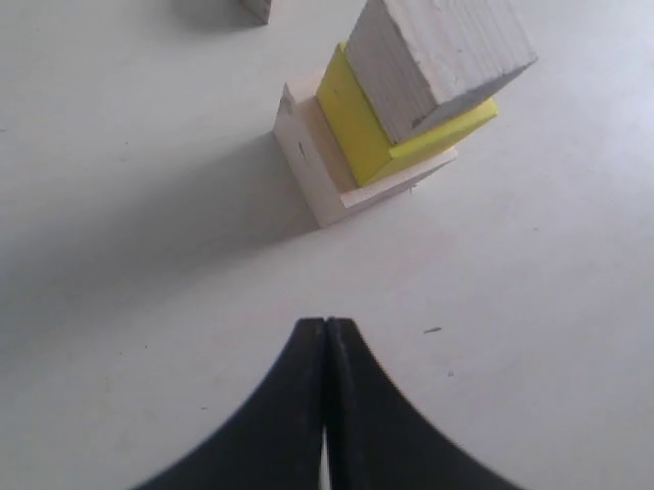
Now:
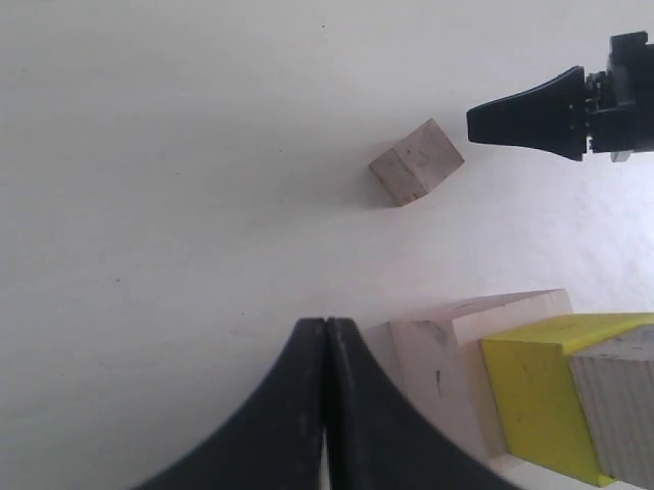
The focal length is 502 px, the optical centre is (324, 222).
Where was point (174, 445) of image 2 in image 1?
[84, 259]
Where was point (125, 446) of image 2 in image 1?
[40, 265]
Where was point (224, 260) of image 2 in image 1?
[98, 99]
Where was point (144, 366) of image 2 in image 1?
[42, 199]
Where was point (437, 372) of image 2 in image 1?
[299, 143]
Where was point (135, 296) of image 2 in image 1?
[21, 142]
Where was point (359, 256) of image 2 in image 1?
[232, 76]
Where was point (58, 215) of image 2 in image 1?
out of view
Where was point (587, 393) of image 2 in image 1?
[361, 76]
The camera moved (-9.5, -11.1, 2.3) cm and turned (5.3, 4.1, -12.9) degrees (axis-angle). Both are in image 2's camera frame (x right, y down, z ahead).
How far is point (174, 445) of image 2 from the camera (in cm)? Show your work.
Same point in image 1: (84, 259)
Lens distortion: small
Corrected for the turn = (84, 259) rotated by (-5.3, -4.1, 12.9) degrees = (29, 247)
Parallax in y = 247 - 445 = -198 px
Pixels from centre = 247 - 222 = 25 px
Depth = (focal length * move down - pixels from centre * move ahead) / parallax = (502 * (-11.1) - 25 * 2.3) / (-198) = (-5572.2 - 57.5) / (-198) = -5629.7 / (-198) = 28.4 cm
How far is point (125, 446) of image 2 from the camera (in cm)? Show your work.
Same point in image 1: (40, 265)
Lens distortion: small
Corrected for the turn = (40, 265) rotated by (-5.3, -4.1, 12.9) degrees = (-19, 242)
Parallax in y = 242 - 446 = -204 px
Pixels from centre = 242 - 222 = 20 px
Depth = (focal length * move down - pixels from centre * move ahead) / parallax = (502 * (-11.1) - 20 * 2.3) / (-204) = (-5572.2 - 46) / (-204) = -5618.2 / (-204) = 27.5 cm
